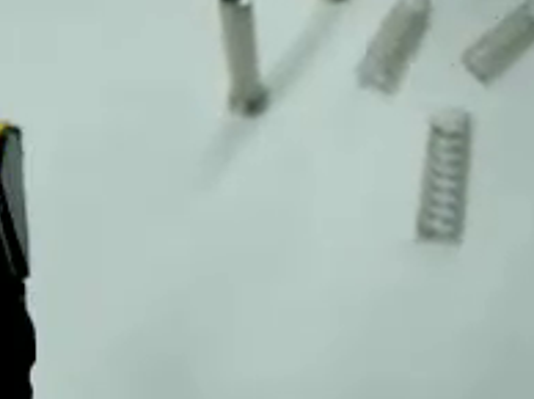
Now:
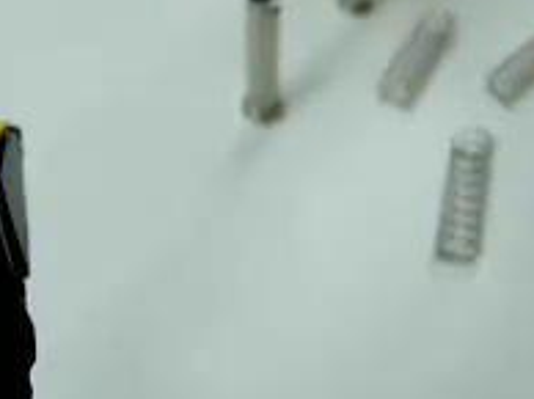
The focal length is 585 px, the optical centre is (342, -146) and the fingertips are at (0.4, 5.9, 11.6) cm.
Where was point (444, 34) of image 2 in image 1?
[421, 15]
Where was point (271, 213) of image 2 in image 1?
[257, 203]
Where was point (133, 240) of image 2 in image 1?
[127, 239]
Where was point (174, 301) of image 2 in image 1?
[168, 295]
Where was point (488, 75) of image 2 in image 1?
[465, 53]
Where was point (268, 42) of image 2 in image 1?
[243, 39]
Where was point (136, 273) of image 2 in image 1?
[131, 271]
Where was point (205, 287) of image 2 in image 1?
[197, 280]
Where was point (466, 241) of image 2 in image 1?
[447, 220]
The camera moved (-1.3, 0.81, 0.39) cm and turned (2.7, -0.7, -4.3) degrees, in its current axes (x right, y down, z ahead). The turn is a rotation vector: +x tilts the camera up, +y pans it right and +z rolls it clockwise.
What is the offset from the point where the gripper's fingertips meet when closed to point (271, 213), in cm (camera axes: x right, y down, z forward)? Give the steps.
In image 1: (257, 203)
Lens distortion: too large to triangulate
Depth by eye ≈ 17.1 cm
Right of the camera ≈ -2.4 cm
Down from the camera ≈ 12.2 cm
Offset = (right, down, depth) - fingertips = (-2.4, 12.2, 17.1) - (0.4, 5.9, 11.6) = (-2.8, 6.3, 5.5) cm
If I closed now, would that point be between the fingertips? no
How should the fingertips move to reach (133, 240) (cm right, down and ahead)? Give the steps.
In image 1: (127, 239)
Lens distortion: too large to triangulate
Depth by eye ≈ 15.2 cm
Right of the camera ≈ -6.8 cm
Down from the camera ≈ 12.7 cm
Offset = (right, down, depth) - fingertips = (-6.8, 12.7, 15.2) - (0.4, 5.9, 11.6) = (-7.2, 6.8, 3.6) cm
If I closed now, would that point be between the fingertips? no
